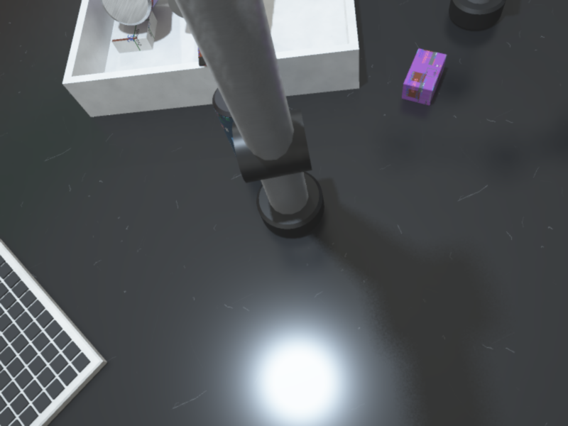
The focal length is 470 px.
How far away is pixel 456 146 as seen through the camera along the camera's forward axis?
1.963 ft

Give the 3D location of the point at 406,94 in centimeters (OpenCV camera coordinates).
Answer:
(16.3, -15.8, 62.9)

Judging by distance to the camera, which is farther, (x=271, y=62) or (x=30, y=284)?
(x=30, y=284)

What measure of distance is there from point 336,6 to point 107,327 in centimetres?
56.5

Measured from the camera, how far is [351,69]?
62.5cm

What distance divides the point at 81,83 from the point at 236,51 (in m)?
0.45

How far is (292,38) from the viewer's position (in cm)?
71.2

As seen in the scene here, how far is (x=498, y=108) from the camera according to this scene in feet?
2.01

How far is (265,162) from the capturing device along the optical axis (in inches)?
17.33

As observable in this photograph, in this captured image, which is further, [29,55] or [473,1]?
[29,55]

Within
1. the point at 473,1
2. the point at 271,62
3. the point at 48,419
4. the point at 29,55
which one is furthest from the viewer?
the point at 29,55

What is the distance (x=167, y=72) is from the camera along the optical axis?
2.053ft

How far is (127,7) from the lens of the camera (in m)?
0.69

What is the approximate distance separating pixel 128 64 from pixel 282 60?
0.908ft

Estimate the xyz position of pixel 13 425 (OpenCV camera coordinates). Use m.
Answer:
(-0.296, 0.233, 0.517)

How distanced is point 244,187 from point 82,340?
0.877 feet

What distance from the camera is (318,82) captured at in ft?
2.12
